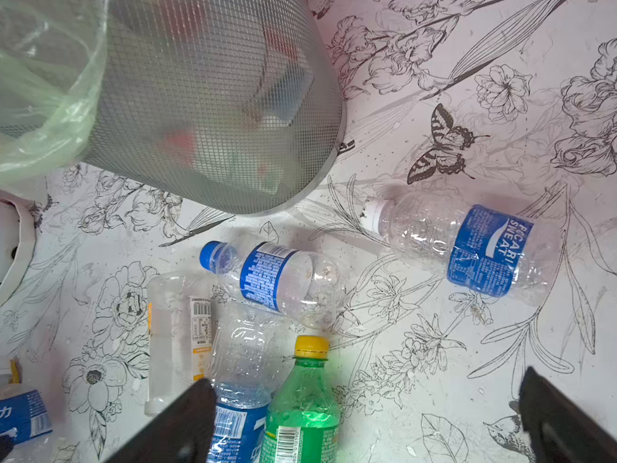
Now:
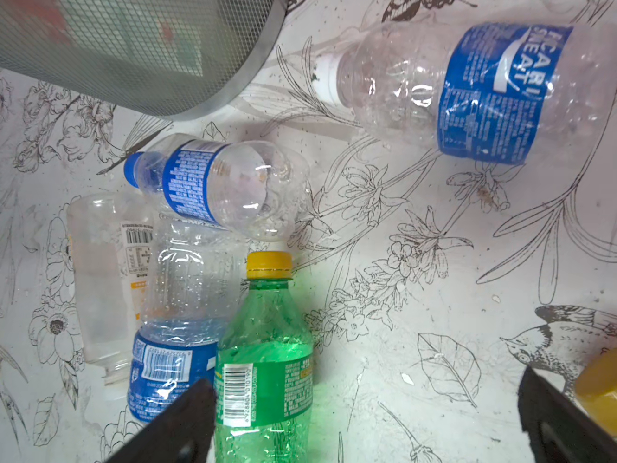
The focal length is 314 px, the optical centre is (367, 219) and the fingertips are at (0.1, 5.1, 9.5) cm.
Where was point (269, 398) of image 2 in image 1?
[310, 457]
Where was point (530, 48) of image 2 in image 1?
[508, 236]
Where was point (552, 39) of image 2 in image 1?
[521, 231]
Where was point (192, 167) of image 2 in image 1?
[267, 267]
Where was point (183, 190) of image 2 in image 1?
[257, 283]
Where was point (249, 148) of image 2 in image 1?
[310, 258]
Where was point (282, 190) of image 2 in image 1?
[332, 292]
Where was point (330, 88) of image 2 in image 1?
[374, 223]
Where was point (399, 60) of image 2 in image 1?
[425, 220]
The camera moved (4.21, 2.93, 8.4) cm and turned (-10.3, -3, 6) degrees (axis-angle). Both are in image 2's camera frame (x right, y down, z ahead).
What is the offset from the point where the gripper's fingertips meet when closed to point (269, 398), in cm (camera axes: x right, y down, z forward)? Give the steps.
Same point in image 1: (310, 457)
Lens distortion: small
Corrected for the turn = (310, 457) rotated by (10.3, 3, -6) degrees = (352, 380)
Shift in x = 352 - 269 = 83 px
Pixels from centre = 352 - 367 = -15 px
Depth = (focal length · move right - pixels from centre · move ahead) / shift = (314 · 4.21 - (-15) · 8.4) / 83 = (1321.94 - (-126)) / 83 = 1447.94 / 83 = 17.4 cm
Right of the camera ≈ -5.4 cm
Down from the camera ≈ 9.2 cm
From the fingertips = (right, down, depth) - fingertips = (-5.4, 9.2, 17.4) - (0.1, 5.1, 9.5) = (-5.5, 4.1, 7.9) cm
Between the fingers? no
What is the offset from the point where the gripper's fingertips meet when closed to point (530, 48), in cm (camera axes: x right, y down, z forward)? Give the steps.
Same point in image 1: (508, 236)
Lens distortion: small, but non-square pixels can throw off triangulation
Estimated depth ≈ 13.9 cm
Right of the camera ≈ 7.3 cm
Down from the camera ≈ -7.1 cm
From the fingertips = (right, down, depth) - fingertips = (7.3, -7.1, 13.9) - (0.1, 5.1, 9.5) = (7.2, -12.2, 4.4) cm
Between the fingers? no
